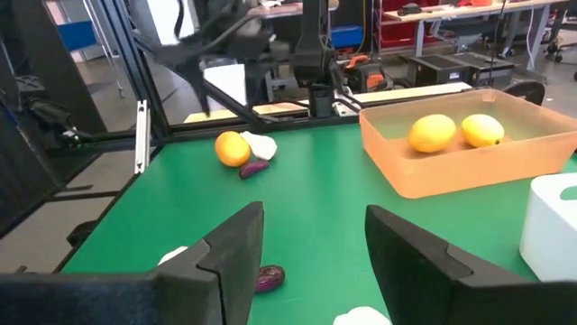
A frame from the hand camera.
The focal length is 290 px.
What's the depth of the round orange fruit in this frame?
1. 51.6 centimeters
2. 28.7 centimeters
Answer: 1. 51.6 centimeters
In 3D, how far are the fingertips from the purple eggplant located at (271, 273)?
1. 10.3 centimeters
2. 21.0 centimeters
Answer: 2. 21.0 centimeters
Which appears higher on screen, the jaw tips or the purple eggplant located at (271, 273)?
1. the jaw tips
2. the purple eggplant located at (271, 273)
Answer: 1. the jaw tips
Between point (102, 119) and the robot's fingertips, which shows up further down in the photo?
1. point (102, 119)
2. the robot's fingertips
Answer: 2. the robot's fingertips
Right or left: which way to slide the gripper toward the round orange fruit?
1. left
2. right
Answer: 1. left
